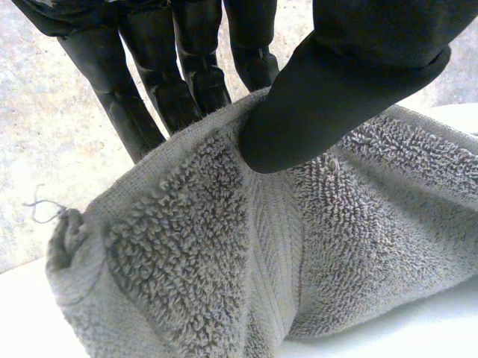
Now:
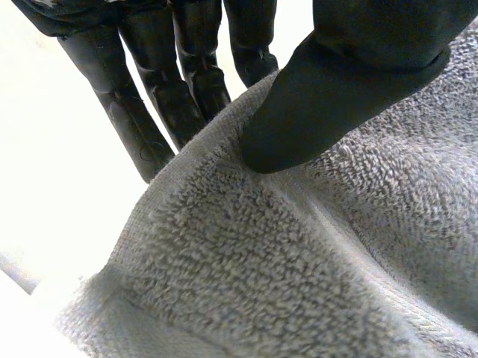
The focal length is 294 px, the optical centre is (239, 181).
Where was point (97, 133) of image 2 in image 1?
[94, 113]
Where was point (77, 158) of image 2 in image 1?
[65, 135]
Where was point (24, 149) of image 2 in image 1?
[8, 113]
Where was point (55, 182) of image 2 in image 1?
[35, 157]
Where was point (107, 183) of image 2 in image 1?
[93, 171]
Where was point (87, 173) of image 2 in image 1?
[72, 154]
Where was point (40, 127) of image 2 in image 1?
[33, 92]
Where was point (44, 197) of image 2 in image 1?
[18, 171]
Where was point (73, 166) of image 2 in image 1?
[59, 143]
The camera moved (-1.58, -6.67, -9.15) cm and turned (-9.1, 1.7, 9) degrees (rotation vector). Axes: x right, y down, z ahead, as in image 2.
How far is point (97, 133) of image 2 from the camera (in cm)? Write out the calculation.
In image 1: (94, 113)
Lens distortion: small
Without the rotation = (94, 113) rotated by (9.1, -1.7, -9) degrees = (63, 86)
Disparity in y = 86 − 133 = -47 px
Pixels from centre = 86 − 181 = -95 px
Depth = (focal length × move down − pixels from centre × move ahead) ÷ disparity = (294 × (-6.67) − (-95) × (-9.15)) ÷ (-47) = (-1960.98 − 869.25) ÷ (-47) = -2830.23 ÷ (-47) = 60.2 cm
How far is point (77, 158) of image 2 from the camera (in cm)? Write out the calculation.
In image 1: (65, 135)
Lens distortion: small
Without the rotation = (65, 135) rotated by (9.1, -1.7, -9) degrees = (38, 115)
Disparity in y = 115 − 158 = -43 px
Pixels from centre = 115 − 181 = -66 px
Depth = (focal length × move down − pixels from centre × move ahead) ÷ disparity = (294 × (-6.67) − (-66) × (-9.15)) ÷ (-43) = (-1960.98 − 603.9) ÷ (-43) = -2564.88 ÷ (-43) = 59.6 cm
